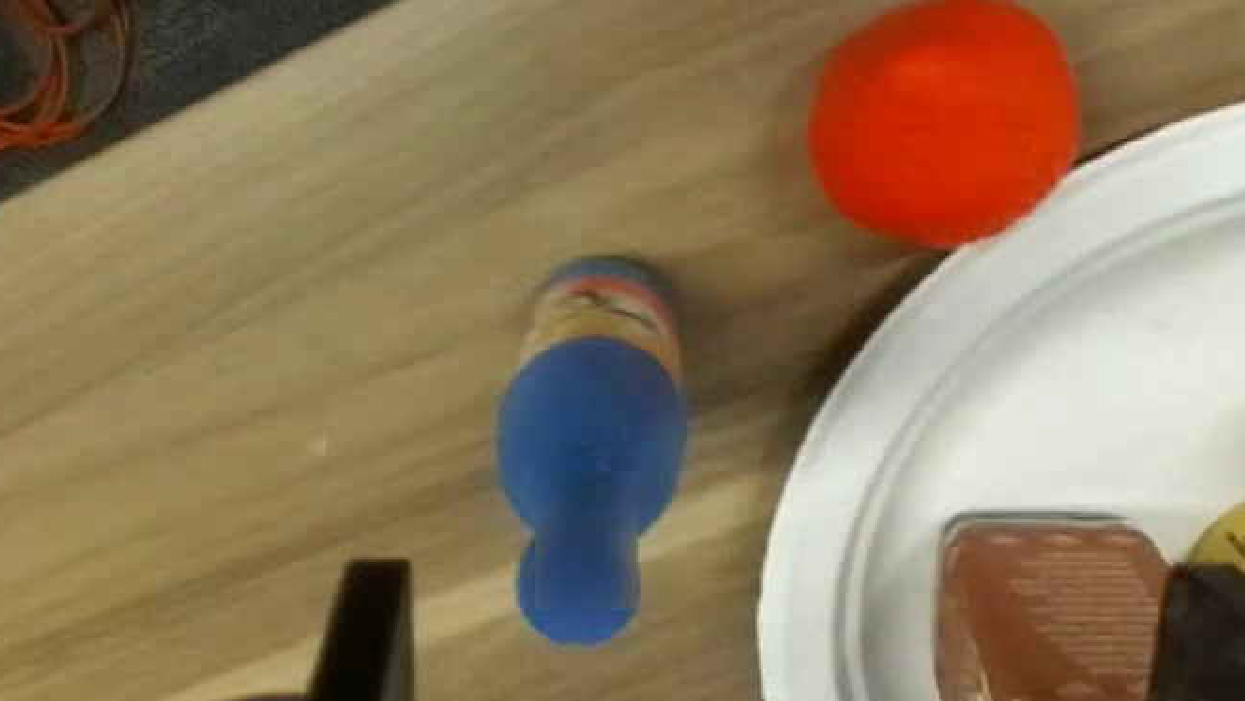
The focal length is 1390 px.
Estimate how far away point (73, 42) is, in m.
1.448
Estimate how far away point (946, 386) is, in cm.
28.0
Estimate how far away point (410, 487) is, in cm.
31.1
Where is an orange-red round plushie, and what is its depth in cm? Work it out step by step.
Position in the image: (946, 94)
Opposite edges: (814, 165), (1070, 80)
Span in the image = √((1070 - 814)² + (165 - 80)²) = 270 px
Physical span ≈ 4.4 cm
Distance from the camera = focal length · physical span / span in the image = 1390 · 4.4 / 270 = 22.7 cm
